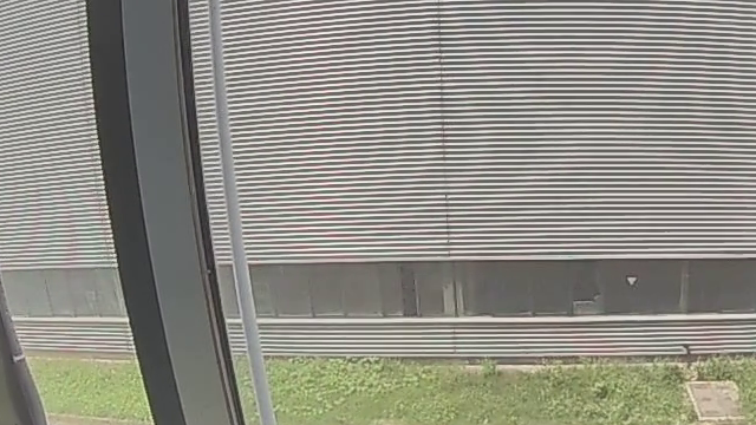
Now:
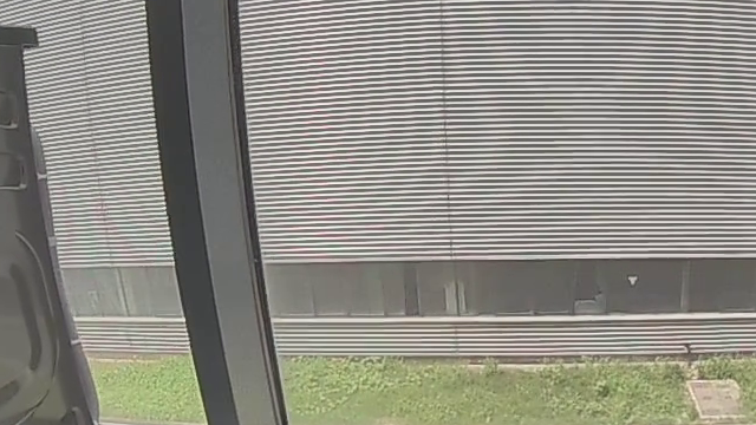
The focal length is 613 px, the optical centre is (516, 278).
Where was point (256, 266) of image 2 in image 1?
[210, 276]
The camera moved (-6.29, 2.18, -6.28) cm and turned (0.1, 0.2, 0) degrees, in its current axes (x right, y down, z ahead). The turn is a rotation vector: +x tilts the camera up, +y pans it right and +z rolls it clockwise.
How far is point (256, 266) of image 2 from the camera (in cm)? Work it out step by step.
Match in image 1: (210, 276)
Lens distortion: too large to triangulate
Depth by eye ≈ 104.6 cm
